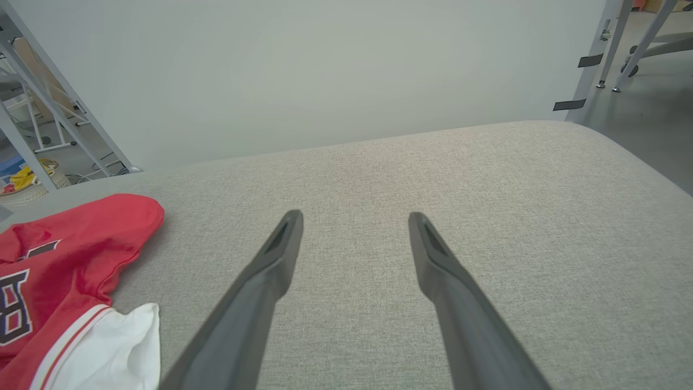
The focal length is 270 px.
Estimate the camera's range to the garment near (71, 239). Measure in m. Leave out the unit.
0.274

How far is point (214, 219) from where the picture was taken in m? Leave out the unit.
0.330

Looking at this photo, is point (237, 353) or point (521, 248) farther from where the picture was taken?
point (521, 248)

